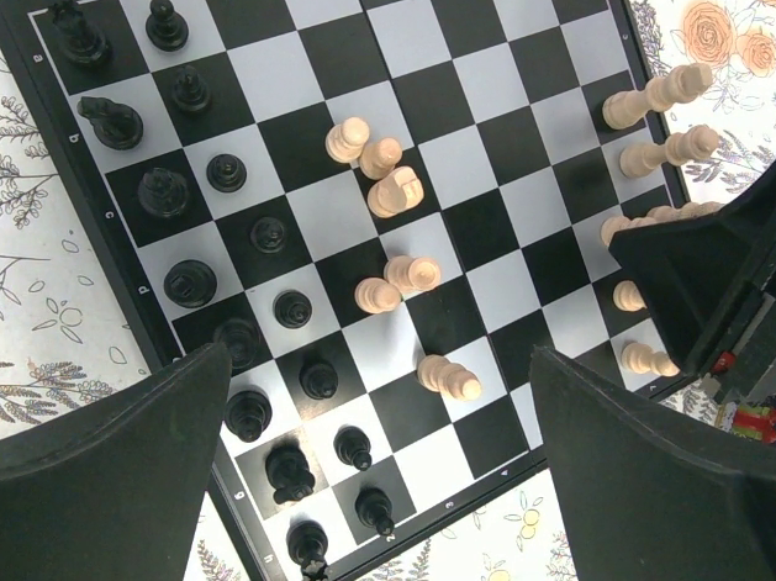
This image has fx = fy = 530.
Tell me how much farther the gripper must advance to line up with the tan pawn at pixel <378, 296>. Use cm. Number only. 5.4
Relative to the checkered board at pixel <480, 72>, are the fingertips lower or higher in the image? lower
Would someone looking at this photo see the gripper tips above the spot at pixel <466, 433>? yes
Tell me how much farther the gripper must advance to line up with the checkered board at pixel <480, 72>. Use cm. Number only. 15.9
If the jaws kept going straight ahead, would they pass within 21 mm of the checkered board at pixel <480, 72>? no
